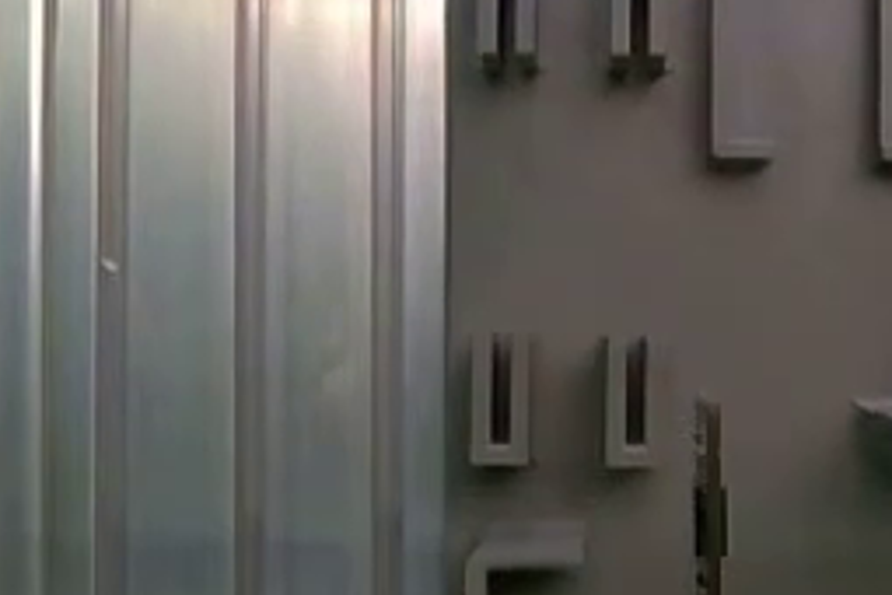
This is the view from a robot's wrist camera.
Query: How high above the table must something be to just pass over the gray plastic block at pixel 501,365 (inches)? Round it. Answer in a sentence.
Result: Its top is 1 in up.
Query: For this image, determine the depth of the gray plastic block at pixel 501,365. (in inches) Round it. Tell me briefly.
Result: Depth: 15 in.
